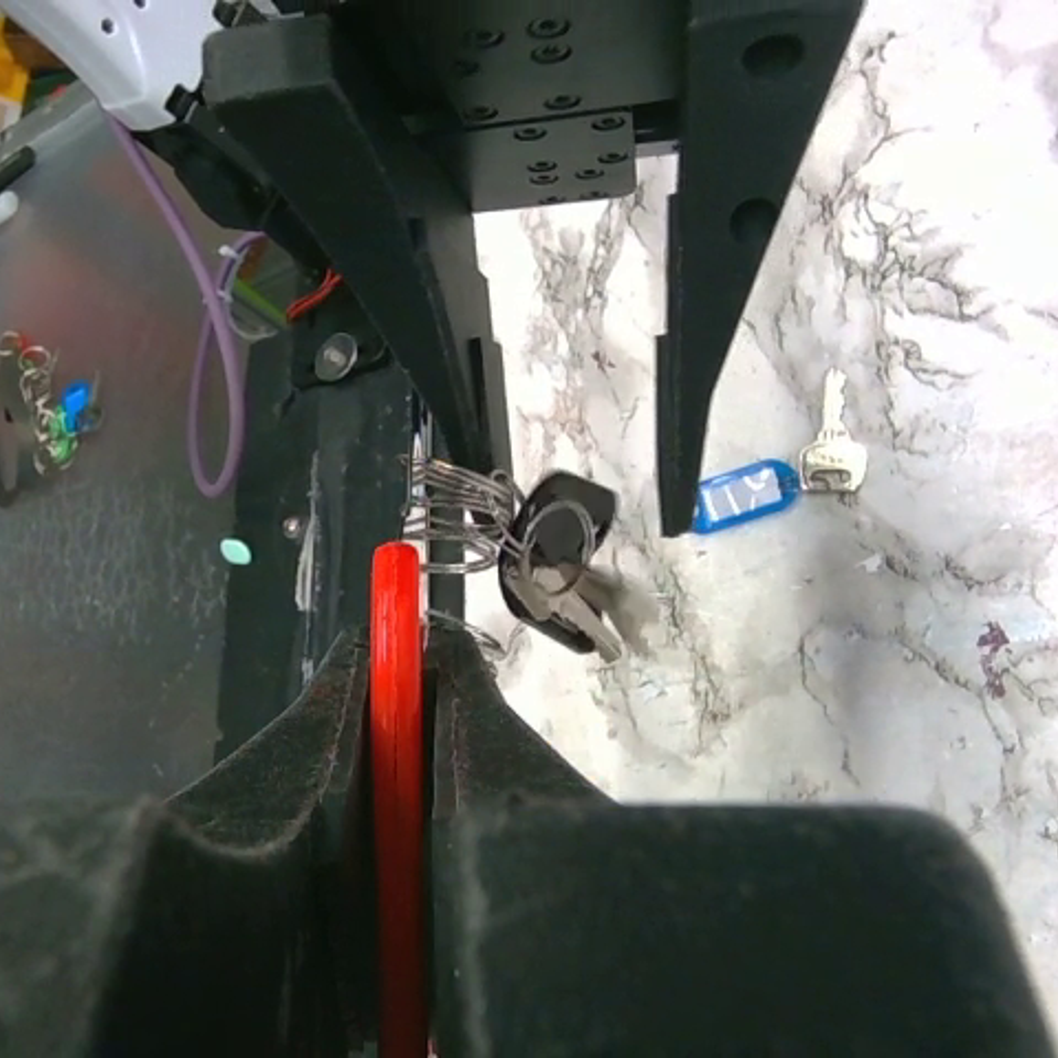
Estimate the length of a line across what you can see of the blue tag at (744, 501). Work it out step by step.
Physical size ~ 2.2 cm
Opposite edges: (734, 469), (751, 520)
Size in the image = sqrt((751 - 734)**2 + (520 - 469)**2) = 54 px
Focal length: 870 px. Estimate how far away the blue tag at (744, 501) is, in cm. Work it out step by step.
Distance from the camera = focal length * physical size / size in the image = 870 * 2.2 / 54 = 35.4 cm
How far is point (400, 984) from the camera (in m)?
0.09
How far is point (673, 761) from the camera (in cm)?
33.4
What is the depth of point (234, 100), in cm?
12.0
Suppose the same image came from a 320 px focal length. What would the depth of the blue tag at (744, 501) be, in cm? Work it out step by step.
Distance from the camera = focal length * physical size / size in the image = 320 * 2.2 / 54 = 13.0 cm
